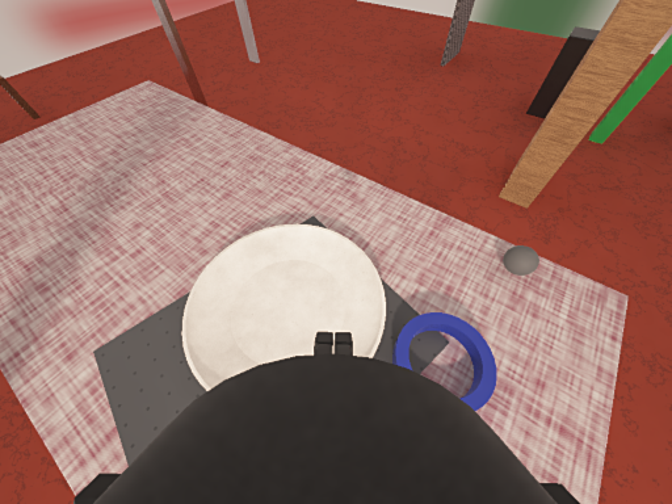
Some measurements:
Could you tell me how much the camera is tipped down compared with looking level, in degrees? 55 deg
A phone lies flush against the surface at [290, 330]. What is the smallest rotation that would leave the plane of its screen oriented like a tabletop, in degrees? 0 deg
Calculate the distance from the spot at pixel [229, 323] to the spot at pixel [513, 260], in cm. 36.9 cm
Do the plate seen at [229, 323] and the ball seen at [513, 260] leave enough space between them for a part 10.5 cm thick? yes
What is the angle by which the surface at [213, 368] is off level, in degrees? 28 deg
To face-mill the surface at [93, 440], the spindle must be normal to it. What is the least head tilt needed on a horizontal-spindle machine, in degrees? 90 deg
